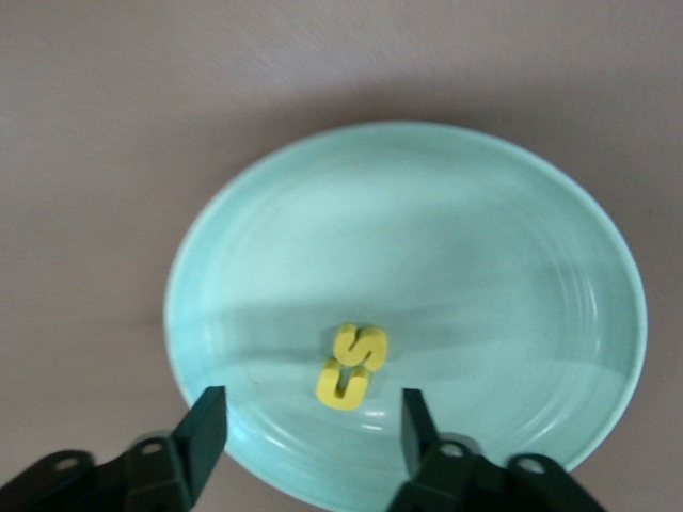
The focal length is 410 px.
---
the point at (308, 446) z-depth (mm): 223
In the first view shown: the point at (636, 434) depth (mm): 207
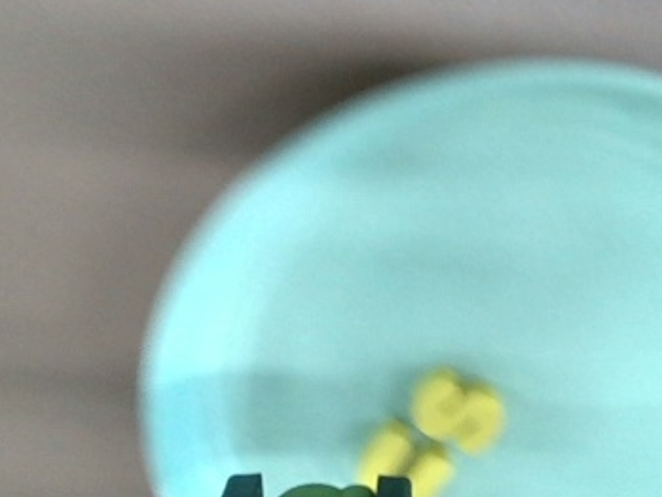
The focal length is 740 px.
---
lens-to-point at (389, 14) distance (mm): 182
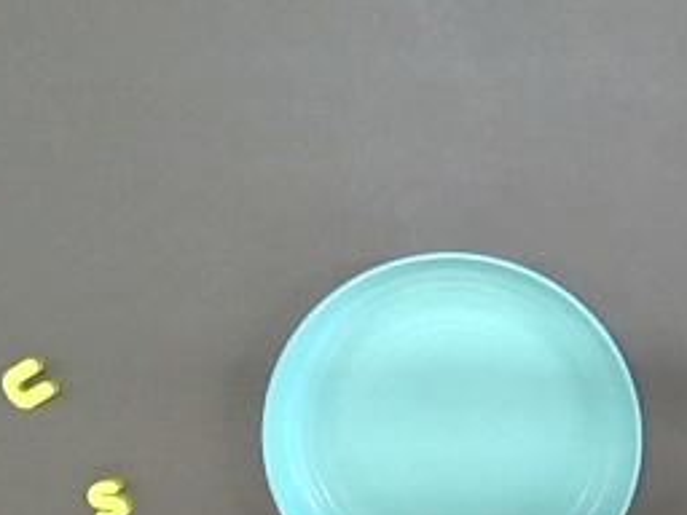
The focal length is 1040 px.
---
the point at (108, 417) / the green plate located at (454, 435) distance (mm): 190
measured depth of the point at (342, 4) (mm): 556
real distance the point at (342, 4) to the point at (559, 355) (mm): 213
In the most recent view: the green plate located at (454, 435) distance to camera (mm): 556
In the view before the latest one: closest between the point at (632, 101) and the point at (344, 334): point at (632, 101)
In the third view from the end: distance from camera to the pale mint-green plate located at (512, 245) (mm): 172
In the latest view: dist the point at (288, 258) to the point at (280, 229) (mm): 16
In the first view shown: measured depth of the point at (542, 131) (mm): 157
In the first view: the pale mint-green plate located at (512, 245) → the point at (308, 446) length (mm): 149
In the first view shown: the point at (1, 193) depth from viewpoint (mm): 191
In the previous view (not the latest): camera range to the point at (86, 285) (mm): 214
